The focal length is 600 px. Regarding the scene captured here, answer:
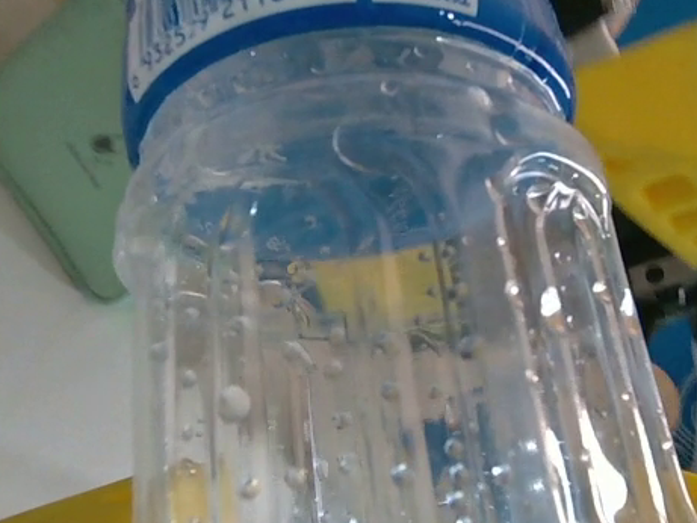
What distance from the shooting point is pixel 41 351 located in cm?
55.1

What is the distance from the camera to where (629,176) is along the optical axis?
120 millimetres

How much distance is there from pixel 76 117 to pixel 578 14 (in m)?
0.520

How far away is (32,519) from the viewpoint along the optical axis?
0.252ft

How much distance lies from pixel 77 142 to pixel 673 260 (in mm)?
565

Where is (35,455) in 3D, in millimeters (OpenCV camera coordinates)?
(-247, 154, 488)

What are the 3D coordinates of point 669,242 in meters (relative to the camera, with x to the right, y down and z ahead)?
(0.077, -0.005, 0.136)

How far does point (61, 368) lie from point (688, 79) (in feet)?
1.858

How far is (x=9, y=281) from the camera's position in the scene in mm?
568

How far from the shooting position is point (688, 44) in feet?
0.381

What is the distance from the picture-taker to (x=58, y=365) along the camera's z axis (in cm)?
55.5

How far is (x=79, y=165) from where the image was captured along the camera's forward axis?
60.1cm

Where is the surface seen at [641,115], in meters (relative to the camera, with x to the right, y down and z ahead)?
(0.059, -0.029, 0.115)

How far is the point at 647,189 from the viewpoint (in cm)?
12.3

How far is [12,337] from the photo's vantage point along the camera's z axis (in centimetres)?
53.6
